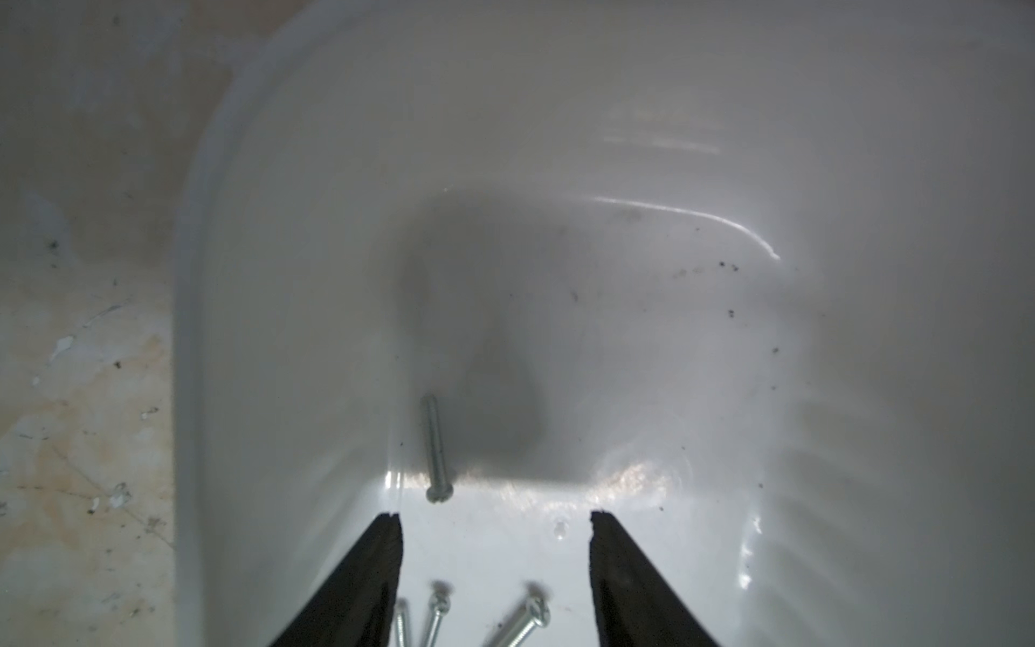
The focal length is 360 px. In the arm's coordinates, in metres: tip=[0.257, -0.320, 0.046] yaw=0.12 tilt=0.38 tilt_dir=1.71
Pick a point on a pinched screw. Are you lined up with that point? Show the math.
Pinched screw: at (440, 490)
Where the gripper would land: (503, 469)
Offset right in the picture: about -0.022 m
Offset up in the picture: about -0.007 m
Picture right, in the arm's axes = (cos(yaw), sin(yaw)) = (cos(0.12), sin(0.12)) = (0.993, 0.120)
Picture up, in the arm's axes = (-sin(yaw), cos(yaw)) = (-0.120, 0.993)
Move = offset right * picture right + offset up * picture up = -0.022 * (0.993, 0.120) + (-0.007) * (-0.120, 0.993) = (-0.021, -0.010) m
Goal = tip + move = (0.257, -0.320) + (-0.021, -0.010) = (0.236, -0.330) m
Length of the move = sqrt((-0.021)^2 + (-0.010)^2) = 0.023 m
Lined up (within 0.02 m)? 0.023 >= 0.02, so no
